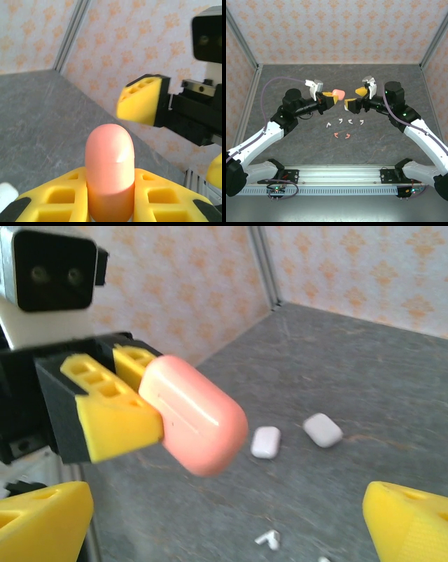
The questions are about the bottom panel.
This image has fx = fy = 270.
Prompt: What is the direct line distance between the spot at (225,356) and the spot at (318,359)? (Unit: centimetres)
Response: ~24.8 centimetres.

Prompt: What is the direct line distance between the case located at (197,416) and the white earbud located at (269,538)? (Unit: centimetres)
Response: ~30.9 centimetres.

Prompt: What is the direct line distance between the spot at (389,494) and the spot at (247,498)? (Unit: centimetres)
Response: ~36.6 centimetres.

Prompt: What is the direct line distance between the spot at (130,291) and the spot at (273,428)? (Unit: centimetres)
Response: ~48.0 centimetres.

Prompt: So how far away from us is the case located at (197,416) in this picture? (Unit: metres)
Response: ~0.119 metres.

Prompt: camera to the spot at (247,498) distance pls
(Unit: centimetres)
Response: ~41.9 centimetres.

